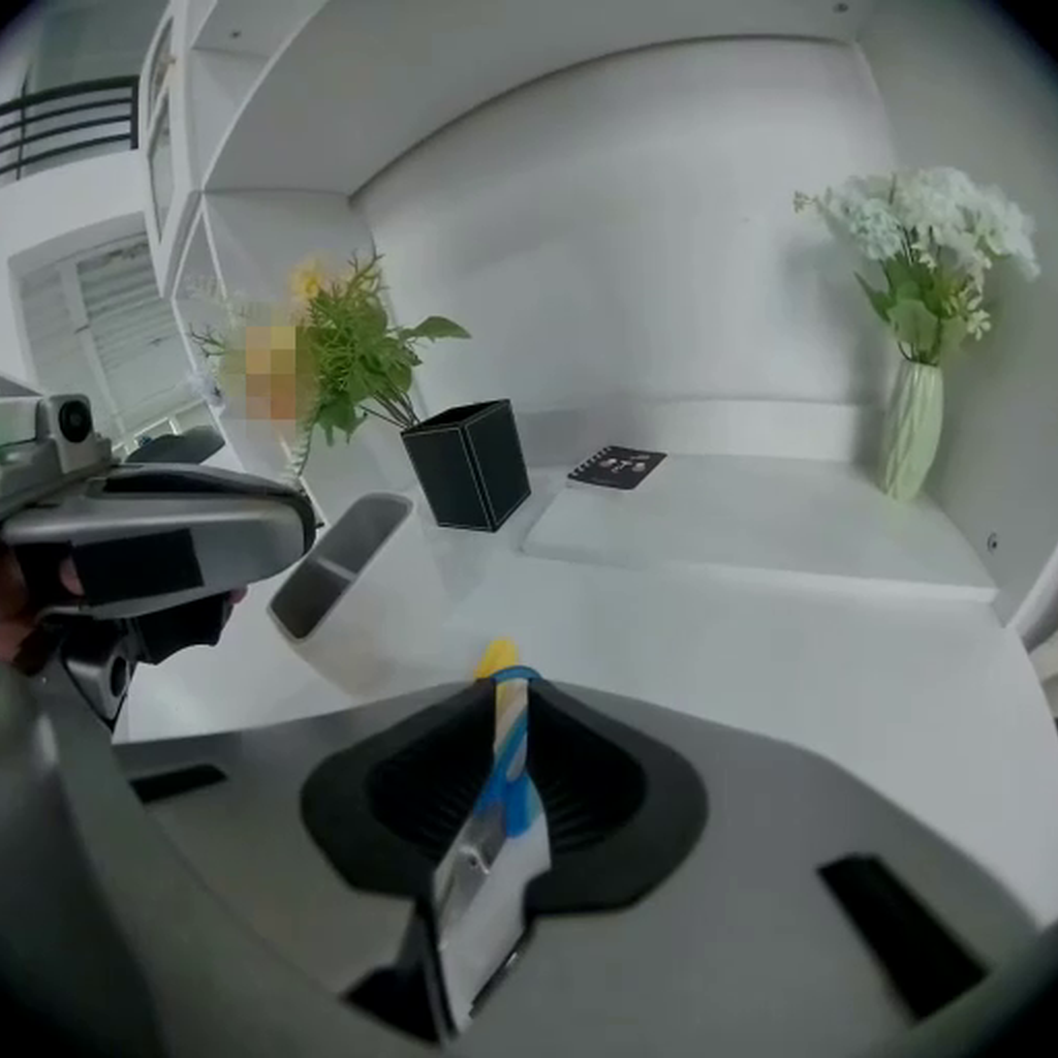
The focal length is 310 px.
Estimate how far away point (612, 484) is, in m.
0.306
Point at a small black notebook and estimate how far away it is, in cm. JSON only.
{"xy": [618, 470], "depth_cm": 32.7}
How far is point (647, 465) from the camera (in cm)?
32.2
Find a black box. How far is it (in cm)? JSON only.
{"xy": [468, 465], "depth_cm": 29.0}
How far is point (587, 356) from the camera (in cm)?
35.1
